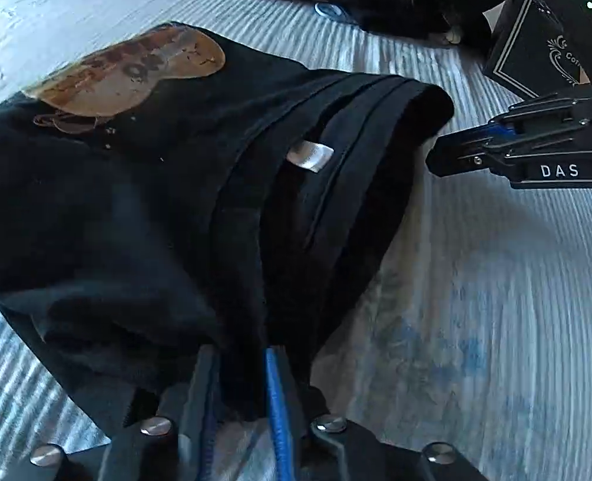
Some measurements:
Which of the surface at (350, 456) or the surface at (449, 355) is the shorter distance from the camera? the surface at (350, 456)
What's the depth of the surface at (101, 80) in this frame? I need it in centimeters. 19.2 centimetres
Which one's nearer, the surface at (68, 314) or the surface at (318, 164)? the surface at (68, 314)
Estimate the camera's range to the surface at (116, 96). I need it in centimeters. 19.1 centimetres
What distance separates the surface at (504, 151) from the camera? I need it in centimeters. 16.2 centimetres
